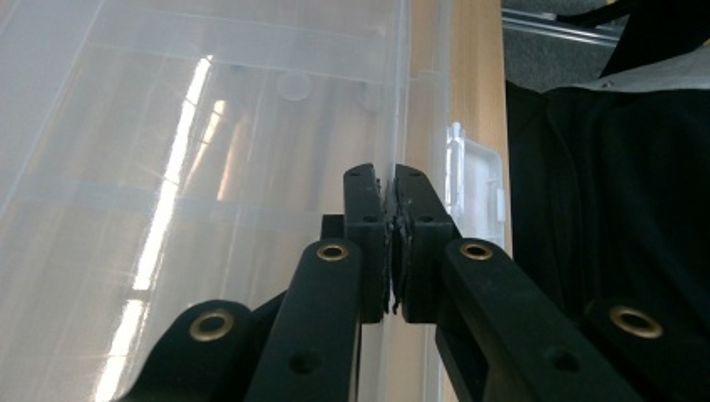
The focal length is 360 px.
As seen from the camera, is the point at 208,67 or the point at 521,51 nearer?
the point at 208,67

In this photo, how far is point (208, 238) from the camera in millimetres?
205

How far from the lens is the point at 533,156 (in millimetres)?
329

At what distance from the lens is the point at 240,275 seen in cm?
19.8

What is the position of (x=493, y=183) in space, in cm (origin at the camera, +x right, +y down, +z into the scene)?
(8.2, -1.1, 21.6)

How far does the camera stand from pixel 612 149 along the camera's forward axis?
0.29m

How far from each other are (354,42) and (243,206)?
132 mm

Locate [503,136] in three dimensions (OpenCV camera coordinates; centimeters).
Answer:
(12.5, -5.5, 30.6)

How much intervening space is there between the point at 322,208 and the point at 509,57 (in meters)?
1.13

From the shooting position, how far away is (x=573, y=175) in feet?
0.98

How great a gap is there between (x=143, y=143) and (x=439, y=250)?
20.0cm

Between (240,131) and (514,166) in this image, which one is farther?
(514,166)

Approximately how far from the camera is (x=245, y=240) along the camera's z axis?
206mm

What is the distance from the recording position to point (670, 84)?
31.1 centimetres

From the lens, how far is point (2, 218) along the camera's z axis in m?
0.19

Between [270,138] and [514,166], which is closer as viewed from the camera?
[270,138]

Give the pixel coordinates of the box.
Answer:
[401, 101]

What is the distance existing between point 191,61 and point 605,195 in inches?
12.32
